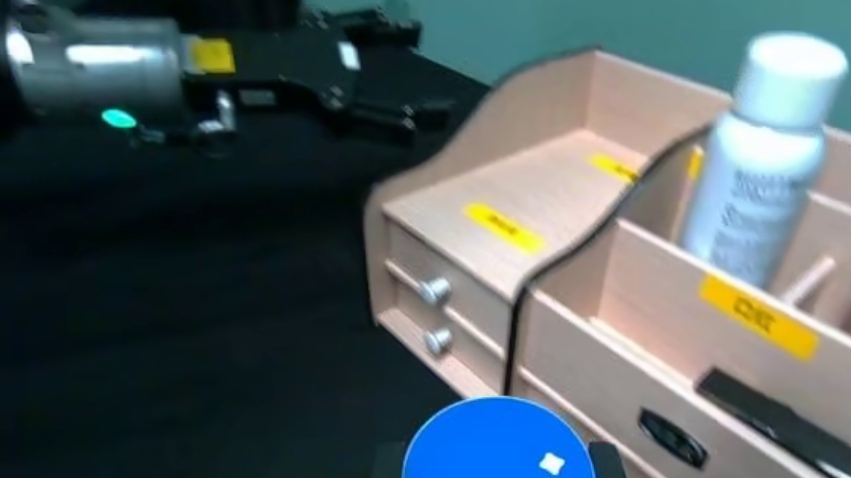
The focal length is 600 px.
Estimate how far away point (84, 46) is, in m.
0.303
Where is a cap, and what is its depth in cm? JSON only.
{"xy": [793, 75], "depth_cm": 21.3}
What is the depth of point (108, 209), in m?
0.459
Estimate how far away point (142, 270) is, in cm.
40.4
